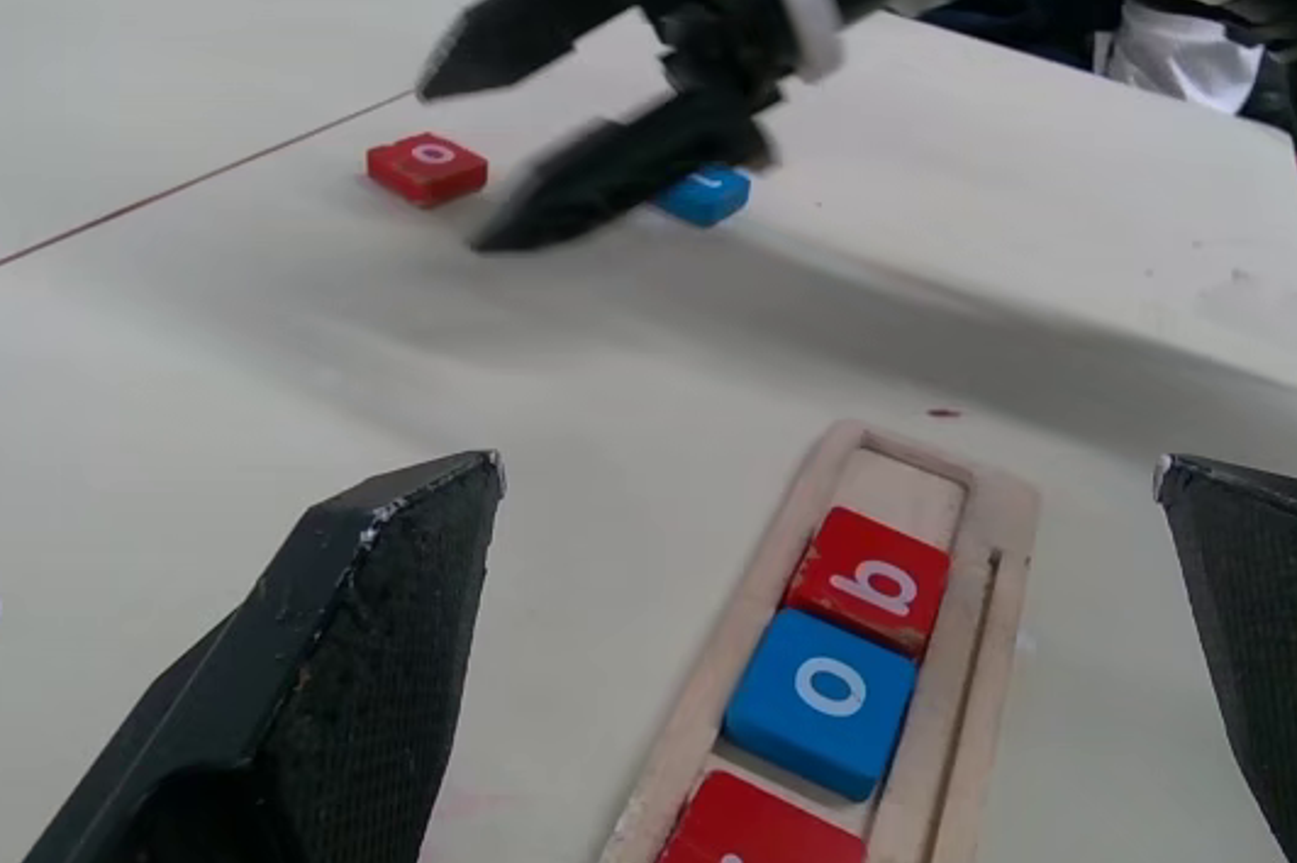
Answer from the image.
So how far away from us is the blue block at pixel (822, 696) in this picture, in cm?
About 19.7 centimetres

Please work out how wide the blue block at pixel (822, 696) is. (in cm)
About 3.3 centimetres

